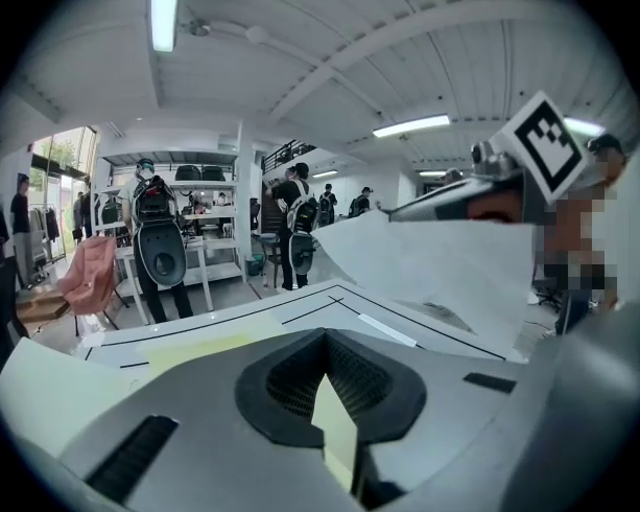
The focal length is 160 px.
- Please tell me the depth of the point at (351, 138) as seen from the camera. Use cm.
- 297.6 centimetres
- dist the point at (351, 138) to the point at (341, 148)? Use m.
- 0.368 metres
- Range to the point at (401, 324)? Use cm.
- 34.3 centimetres
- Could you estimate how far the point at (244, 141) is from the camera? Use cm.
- 201.2 centimetres
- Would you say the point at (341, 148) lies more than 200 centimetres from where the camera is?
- yes
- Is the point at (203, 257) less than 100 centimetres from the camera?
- no
